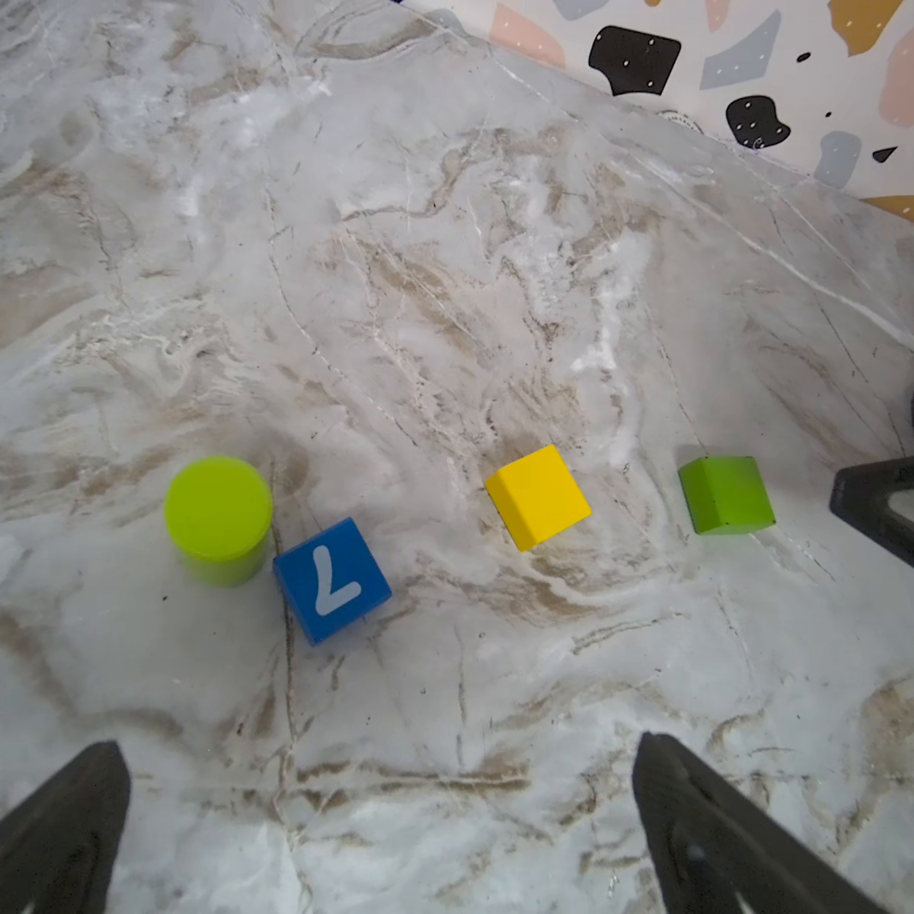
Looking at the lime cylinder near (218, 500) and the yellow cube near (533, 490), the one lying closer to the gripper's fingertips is the lime cylinder.
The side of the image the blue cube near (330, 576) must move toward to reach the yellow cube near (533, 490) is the right.
